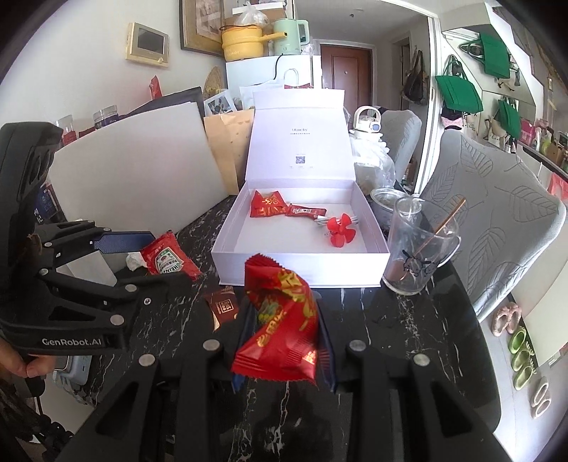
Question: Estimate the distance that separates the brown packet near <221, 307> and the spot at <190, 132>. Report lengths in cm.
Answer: Estimated: 36.4 centimetres.

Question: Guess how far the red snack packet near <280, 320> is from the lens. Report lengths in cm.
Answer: Around 8.7 centimetres.

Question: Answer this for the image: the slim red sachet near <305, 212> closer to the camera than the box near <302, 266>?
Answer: no

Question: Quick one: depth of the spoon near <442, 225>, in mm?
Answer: Roughly 220 millimetres from the viewpoint.

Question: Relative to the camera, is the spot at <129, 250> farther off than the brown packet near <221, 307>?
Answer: no

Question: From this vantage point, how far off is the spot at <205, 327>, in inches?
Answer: Estimated at 9.5 inches.

